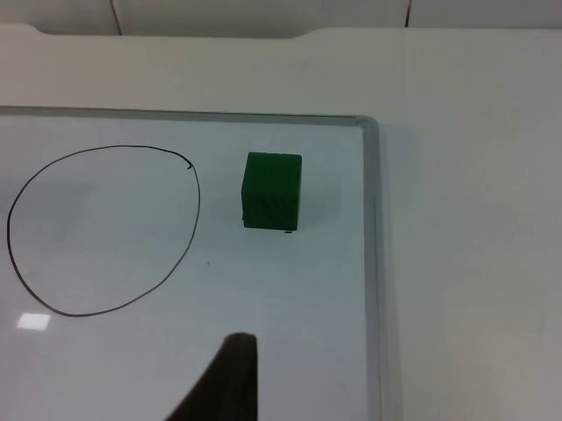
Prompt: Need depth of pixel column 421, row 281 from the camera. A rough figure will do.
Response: About 45 cm.

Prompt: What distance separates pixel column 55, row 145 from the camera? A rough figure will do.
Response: About 57 cm.

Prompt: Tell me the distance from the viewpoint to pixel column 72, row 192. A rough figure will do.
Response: About 53 cm.

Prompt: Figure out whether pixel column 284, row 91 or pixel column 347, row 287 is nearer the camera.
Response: Pixel column 347, row 287.

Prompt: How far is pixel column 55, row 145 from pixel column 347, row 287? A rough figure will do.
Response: About 35 cm.

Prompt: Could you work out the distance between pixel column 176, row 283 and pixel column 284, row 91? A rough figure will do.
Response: About 29 cm.

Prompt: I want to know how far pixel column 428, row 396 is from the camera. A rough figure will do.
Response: About 38 cm.

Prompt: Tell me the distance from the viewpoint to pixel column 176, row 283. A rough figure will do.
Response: About 45 cm.

